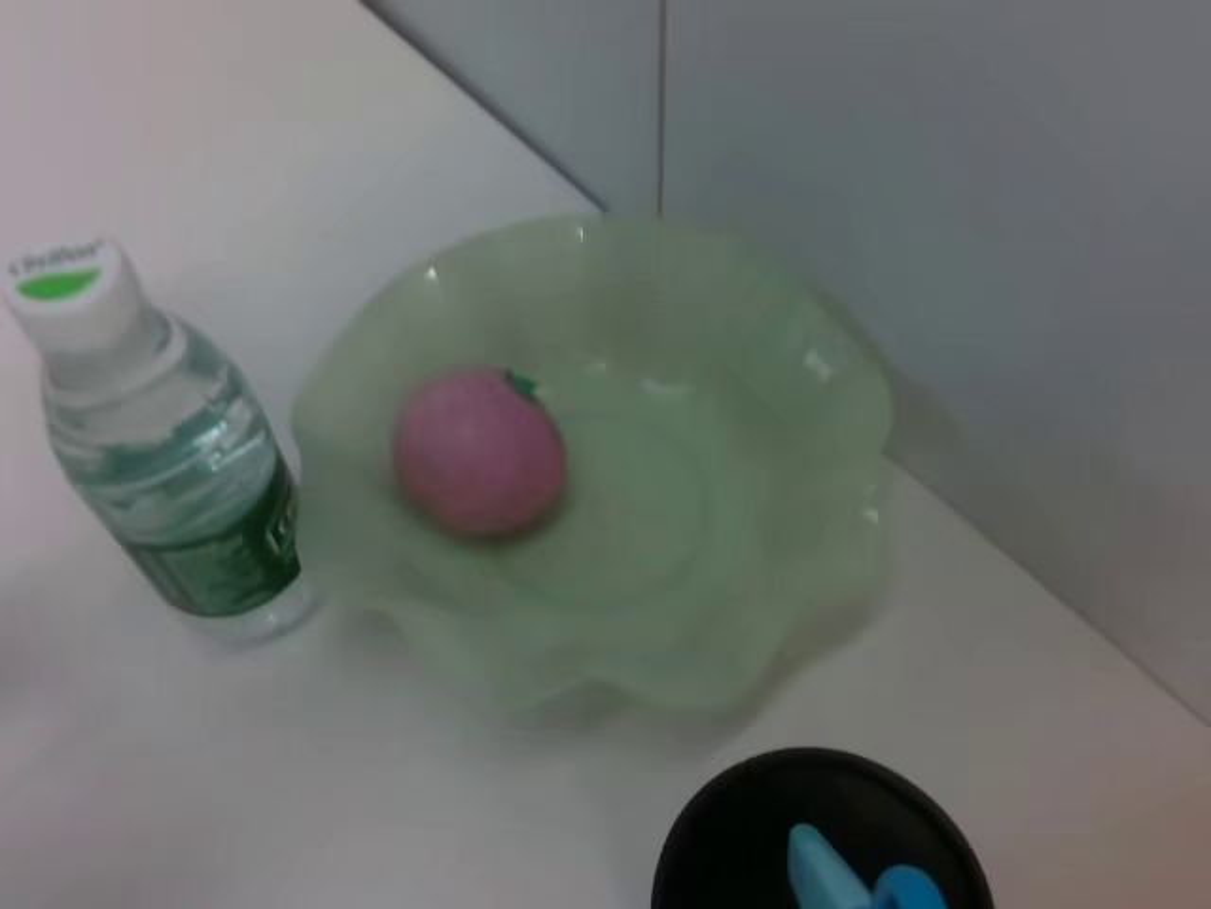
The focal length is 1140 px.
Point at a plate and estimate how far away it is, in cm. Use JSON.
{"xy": [757, 476], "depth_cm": 46.0}
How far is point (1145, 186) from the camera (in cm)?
30.3
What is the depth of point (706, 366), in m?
0.475
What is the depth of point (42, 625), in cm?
43.5
